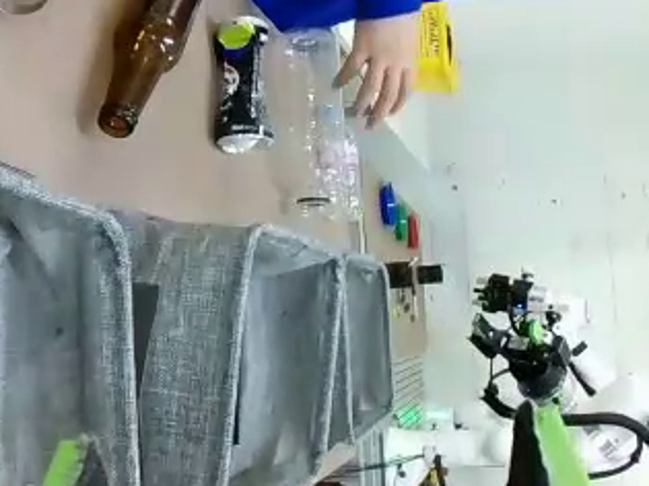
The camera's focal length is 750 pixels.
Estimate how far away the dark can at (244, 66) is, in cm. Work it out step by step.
Real size: about 13.3 cm
Opposite edges: (244, 17), (244, 151)
Size in pixels = 151 - 17 = 134 px
Distance from the camera = focal length * real size / size in pixels = 750 * 13.3 / 134 = 74.4 cm
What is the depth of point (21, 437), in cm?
40.2
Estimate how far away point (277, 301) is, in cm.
71.8
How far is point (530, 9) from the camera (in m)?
2.896
